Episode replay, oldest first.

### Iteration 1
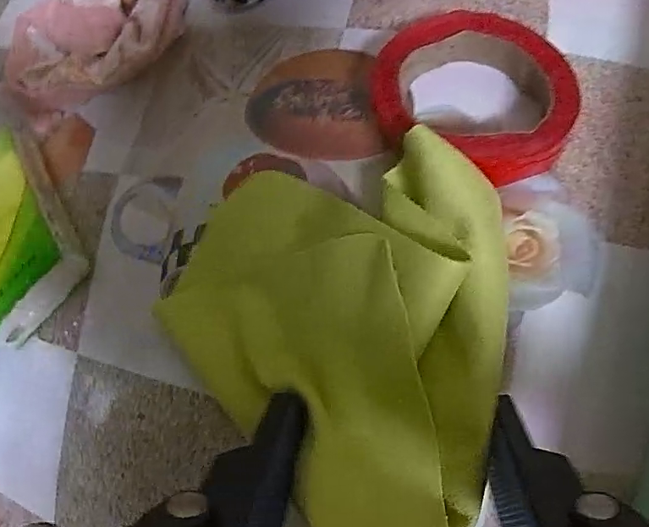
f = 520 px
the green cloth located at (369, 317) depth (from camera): 4.5in.
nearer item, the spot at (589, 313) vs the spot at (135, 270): The spot at (589, 313).
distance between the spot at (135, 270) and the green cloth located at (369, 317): 3.3in.
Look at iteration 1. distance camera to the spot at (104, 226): 6.5in.
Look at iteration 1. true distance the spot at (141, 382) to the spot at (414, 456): 3.4in.

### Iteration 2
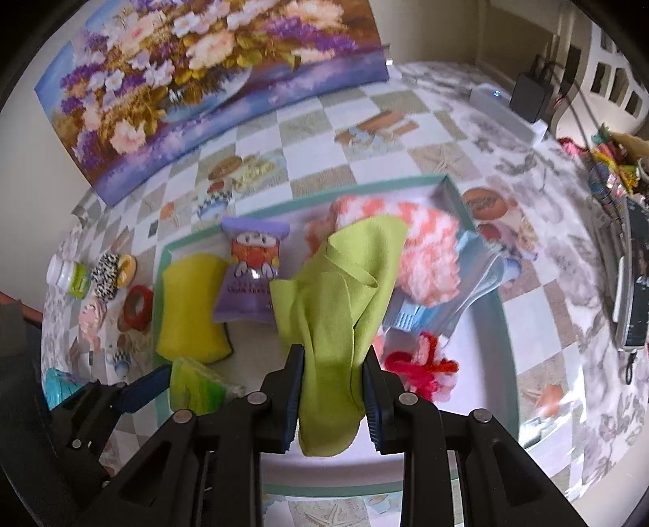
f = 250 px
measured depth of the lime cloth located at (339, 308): 4.5in.
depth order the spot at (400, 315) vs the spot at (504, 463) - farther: The spot at (400, 315).

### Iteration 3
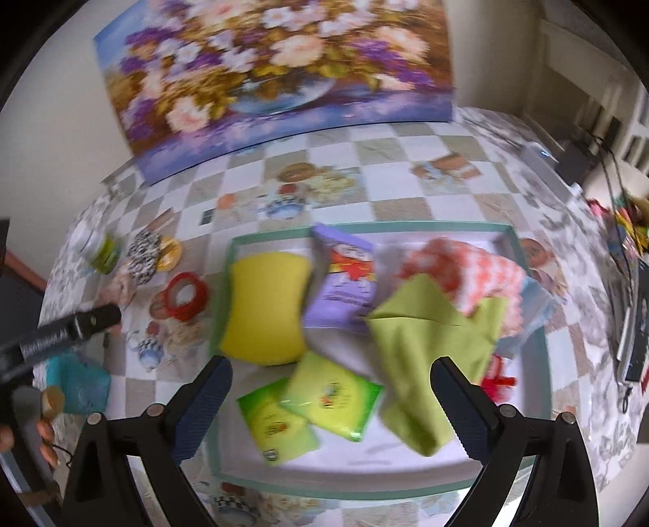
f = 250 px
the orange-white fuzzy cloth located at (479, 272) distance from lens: 5.6in.
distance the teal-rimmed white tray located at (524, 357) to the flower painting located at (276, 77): 18.5in.

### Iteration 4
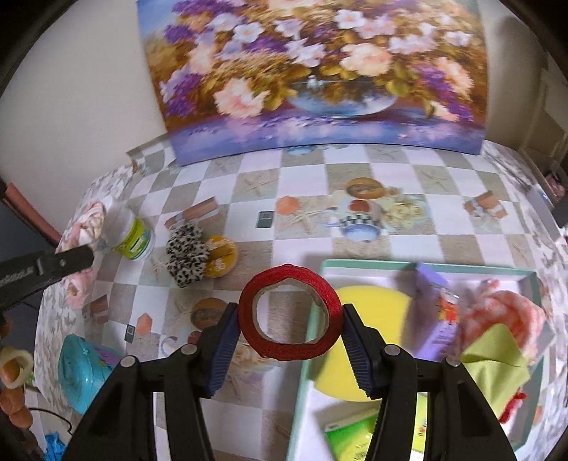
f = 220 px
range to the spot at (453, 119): 9.4in.
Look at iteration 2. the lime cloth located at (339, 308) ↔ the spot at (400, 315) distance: 2.5in.
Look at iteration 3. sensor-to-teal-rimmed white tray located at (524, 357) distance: 6.8in.
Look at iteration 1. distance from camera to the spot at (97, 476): 5.8in.
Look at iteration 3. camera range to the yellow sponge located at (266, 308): 7.8in.
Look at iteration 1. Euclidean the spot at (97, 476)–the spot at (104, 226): 3.2in.
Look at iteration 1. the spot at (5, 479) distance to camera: 6.1in.
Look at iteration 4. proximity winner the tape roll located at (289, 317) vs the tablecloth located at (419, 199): The tape roll.
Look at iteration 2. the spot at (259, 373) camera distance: 7.5in.
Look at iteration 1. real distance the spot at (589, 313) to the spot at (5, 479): 8.0in.
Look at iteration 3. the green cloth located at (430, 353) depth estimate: 5.9in.
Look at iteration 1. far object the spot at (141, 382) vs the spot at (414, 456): The spot at (141, 382).
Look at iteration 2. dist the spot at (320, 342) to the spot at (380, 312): 1.3in.
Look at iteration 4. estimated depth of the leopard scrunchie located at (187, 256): 8.6in.
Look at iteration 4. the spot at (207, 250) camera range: 9.2in.
